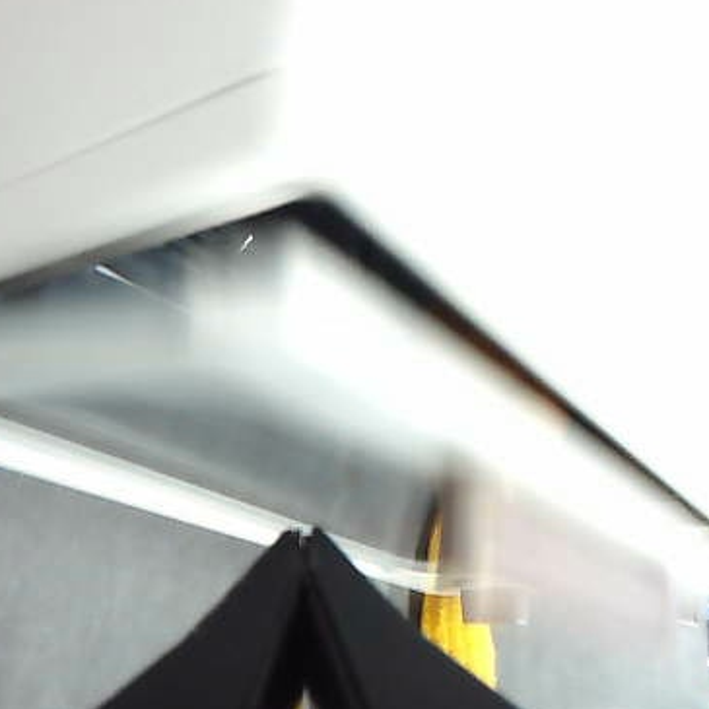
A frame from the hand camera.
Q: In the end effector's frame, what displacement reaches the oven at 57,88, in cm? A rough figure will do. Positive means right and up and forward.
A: (-4, 6, 5)
